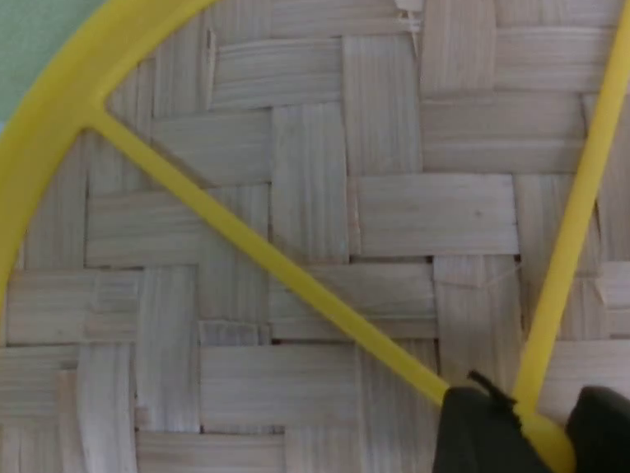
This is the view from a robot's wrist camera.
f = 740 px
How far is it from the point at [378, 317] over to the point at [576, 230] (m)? 0.038 m
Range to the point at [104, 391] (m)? 0.136 m
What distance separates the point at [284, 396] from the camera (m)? 0.134 m
